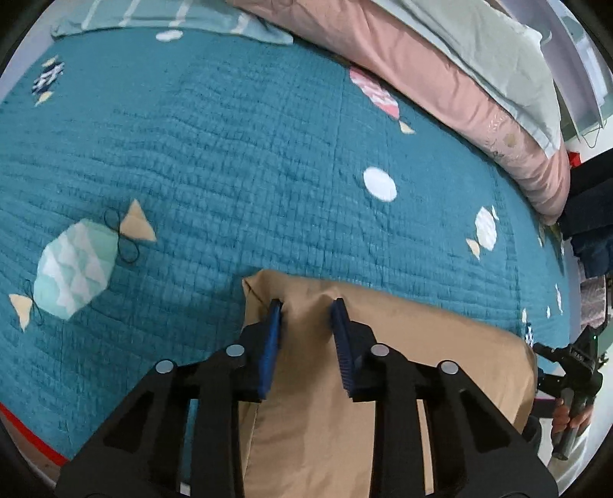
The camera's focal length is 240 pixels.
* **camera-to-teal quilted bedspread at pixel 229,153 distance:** 18.3 centimetres
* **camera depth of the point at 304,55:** 25.2 centimetres
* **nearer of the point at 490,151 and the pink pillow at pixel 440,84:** The pink pillow at pixel 440,84
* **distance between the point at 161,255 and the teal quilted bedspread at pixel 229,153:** 10.2 centimetres
